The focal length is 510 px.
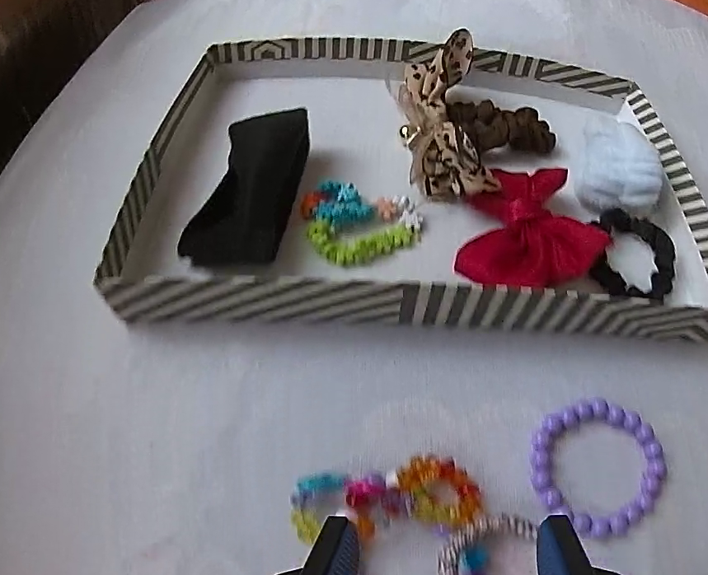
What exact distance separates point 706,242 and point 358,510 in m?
0.248

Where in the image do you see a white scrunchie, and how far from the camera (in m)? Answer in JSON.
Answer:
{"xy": [619, 167], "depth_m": 0.272}

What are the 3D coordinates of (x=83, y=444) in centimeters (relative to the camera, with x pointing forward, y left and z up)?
(21.0, 13.2, -6.6)

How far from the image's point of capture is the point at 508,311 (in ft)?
0.742

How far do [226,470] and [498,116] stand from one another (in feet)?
0.870

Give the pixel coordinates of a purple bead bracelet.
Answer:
(654, 460)

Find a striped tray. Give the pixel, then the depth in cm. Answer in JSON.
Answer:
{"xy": [415, 311], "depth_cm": 23.1}

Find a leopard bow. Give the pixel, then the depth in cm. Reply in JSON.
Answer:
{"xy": [438, 135], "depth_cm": 30.0}

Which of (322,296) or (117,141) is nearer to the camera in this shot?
(322,296)

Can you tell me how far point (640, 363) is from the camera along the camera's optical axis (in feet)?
0.759

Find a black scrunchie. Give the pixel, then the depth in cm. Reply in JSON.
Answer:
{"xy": [664, 254], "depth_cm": 25.4}

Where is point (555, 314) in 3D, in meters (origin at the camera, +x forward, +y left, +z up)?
(0.225, -0.094, -0.011)

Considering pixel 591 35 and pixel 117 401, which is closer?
pixel 117 401

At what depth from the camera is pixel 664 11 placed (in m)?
0.393

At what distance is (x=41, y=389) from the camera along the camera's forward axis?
0.227m

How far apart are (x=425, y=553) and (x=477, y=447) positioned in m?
0.053

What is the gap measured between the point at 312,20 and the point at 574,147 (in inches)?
9.68

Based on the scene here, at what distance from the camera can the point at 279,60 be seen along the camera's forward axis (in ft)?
1.182

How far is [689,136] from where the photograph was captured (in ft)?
1.190

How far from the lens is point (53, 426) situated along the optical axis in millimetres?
216

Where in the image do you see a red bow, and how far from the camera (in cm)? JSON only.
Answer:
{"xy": [522, 232], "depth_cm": 25.9}

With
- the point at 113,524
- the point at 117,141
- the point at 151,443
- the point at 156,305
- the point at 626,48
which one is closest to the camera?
the point at 113,524

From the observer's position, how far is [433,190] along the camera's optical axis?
0.942 feet
